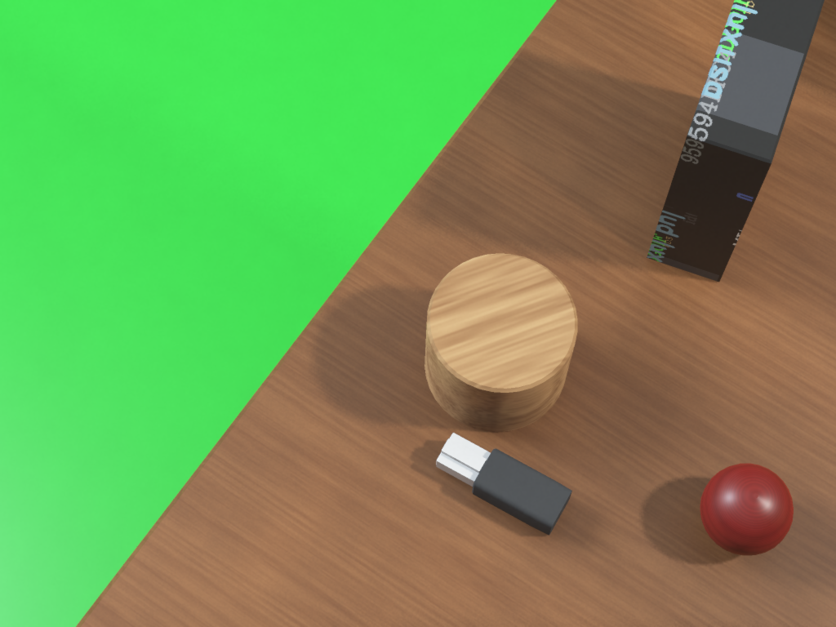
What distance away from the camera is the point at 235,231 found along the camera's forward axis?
163.3cm

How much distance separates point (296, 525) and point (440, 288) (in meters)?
0.09

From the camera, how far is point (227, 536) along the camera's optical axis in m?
0.56

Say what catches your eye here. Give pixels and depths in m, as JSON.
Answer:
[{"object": "box", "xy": [734, 133], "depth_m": 0.521}, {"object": "plug", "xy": [505, 482], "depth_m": 0.557}]

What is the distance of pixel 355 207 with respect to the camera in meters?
1.65

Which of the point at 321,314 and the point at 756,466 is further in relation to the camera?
the point at 321,314

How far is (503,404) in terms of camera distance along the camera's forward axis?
551 mm

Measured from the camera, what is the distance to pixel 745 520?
0.54m

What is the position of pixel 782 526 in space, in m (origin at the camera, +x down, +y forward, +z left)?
(0.069, 0.540, -0.119)

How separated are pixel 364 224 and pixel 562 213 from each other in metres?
1.03

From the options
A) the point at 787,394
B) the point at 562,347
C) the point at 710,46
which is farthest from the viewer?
the point at 710,46

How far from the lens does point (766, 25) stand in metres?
0.54

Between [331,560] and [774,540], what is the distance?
14.6cm

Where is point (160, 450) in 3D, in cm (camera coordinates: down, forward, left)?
(12.7, 154.3, 23.9)

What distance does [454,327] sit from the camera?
1.798 ft

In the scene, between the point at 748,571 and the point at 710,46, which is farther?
the point at 710,46

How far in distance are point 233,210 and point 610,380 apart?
109.3 cm

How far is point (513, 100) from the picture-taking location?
62.9cm
